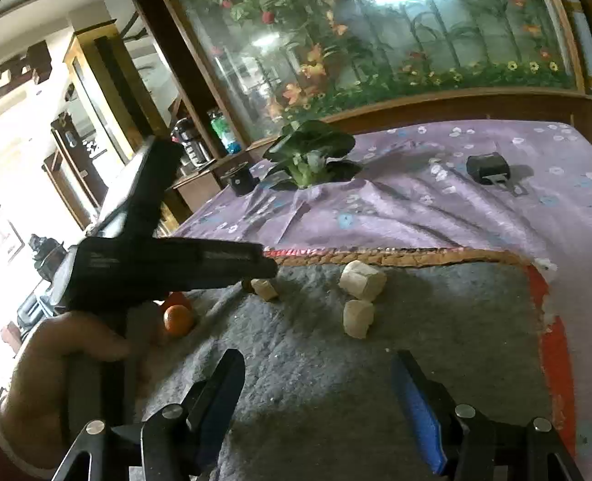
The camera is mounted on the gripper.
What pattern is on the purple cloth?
The purple cloth has small white and blue flower-like shapes scattered over it.

Depth-wise, how much farther is point (305, 207) than the grey felt mat at pixel (357, 393) in inches?
10.3 in more distance.

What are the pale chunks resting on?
The grey mat

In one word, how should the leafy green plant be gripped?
Gently

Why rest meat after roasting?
To keep its juices in

